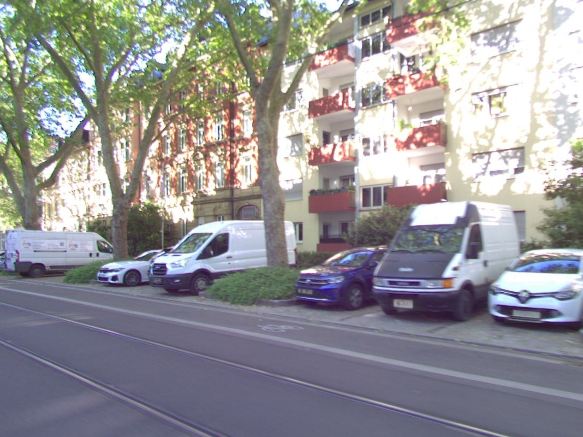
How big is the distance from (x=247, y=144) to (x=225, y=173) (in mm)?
2773

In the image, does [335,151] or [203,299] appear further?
[335,151]

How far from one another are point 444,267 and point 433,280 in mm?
351

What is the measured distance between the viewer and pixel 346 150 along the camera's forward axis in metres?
25.5

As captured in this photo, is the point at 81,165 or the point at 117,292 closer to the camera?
the point at 117,292

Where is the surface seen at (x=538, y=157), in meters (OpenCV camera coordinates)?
(10.45, -2.53, 18.78)

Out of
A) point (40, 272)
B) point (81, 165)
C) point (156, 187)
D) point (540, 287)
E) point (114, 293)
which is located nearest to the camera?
point (540, 287)

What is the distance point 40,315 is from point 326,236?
1852 cm

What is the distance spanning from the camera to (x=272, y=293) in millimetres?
12364

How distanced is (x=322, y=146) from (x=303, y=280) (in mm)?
16328

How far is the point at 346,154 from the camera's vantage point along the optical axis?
25503 millimetres

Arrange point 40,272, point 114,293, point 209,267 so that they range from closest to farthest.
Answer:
point 209,267, point 114,293, point 40,272

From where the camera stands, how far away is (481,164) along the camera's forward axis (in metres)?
20.7

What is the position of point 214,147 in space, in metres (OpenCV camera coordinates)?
(-5.66, -5.16, 35.19)

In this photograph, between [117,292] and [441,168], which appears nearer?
[117,292]

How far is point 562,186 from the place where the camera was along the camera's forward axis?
15314 millimetres

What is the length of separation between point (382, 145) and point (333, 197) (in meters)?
3.87

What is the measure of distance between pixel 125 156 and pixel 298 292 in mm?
37818

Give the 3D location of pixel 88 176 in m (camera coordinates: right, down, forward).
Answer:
(-21.94, -4.36, 52.38)

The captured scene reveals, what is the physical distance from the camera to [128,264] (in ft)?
61.6

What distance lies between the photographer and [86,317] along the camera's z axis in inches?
409

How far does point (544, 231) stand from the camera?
1627 centimetres

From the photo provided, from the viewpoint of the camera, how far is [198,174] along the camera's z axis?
37.1 meters
